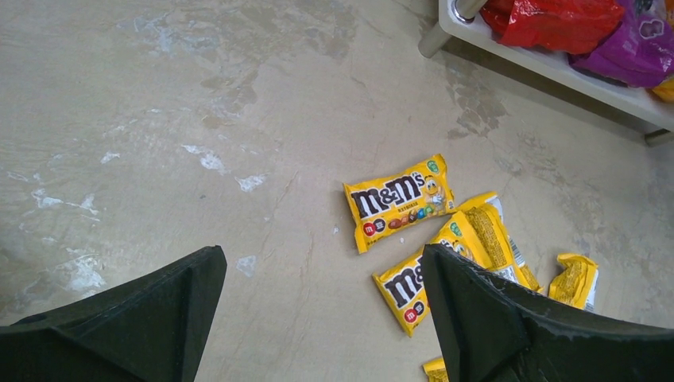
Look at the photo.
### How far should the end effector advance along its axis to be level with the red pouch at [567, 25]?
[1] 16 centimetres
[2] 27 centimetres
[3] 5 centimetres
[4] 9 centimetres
2

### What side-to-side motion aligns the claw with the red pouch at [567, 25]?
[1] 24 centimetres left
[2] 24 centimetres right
2

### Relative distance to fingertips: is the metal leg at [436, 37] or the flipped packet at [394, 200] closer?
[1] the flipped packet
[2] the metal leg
1

